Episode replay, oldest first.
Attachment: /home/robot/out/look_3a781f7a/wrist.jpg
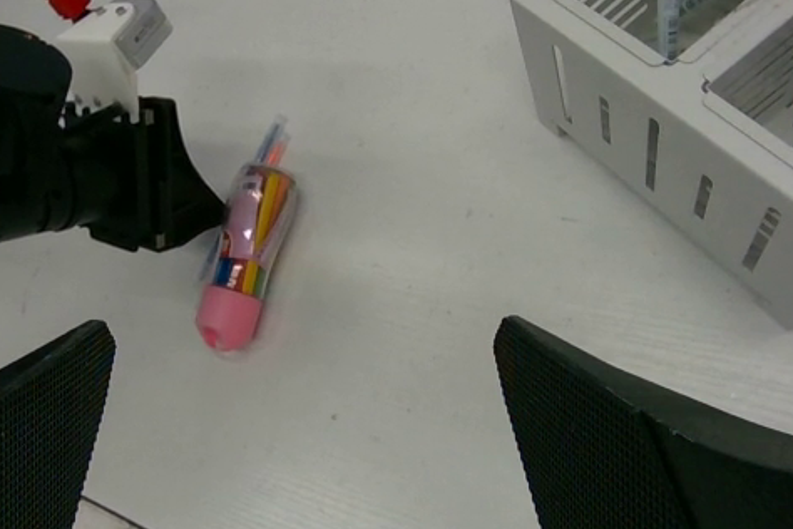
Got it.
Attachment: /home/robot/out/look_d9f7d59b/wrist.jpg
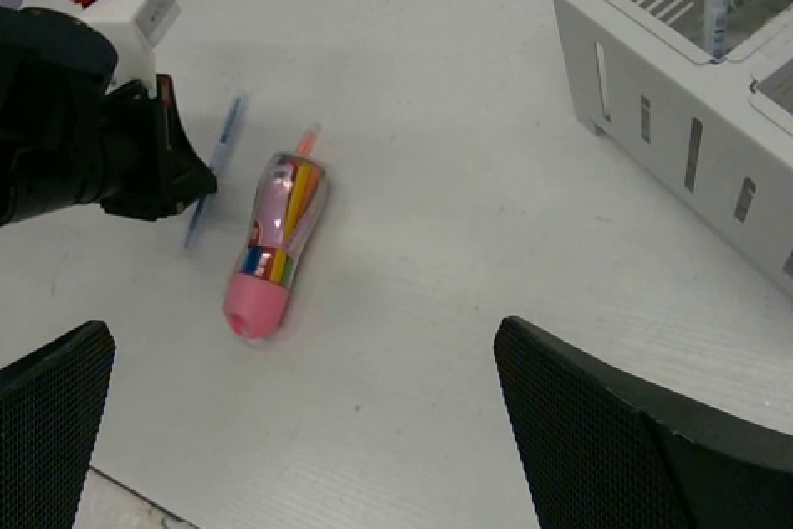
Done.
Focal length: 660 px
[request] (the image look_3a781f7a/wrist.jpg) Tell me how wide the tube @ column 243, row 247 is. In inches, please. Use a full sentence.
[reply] Measured across, the tube @ column 243, row 247 comes to 1.7 inches.
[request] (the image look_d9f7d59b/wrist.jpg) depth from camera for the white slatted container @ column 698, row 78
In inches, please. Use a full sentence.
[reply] Relative to the camera, the white slatted container @ column 698, row 78 sits at a depth of 10.9 inches.
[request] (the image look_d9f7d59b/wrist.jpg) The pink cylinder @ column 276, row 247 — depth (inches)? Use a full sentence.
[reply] The pink cylinder @ column 276, row 247 lies at roughly 18.0 inches from the camera.
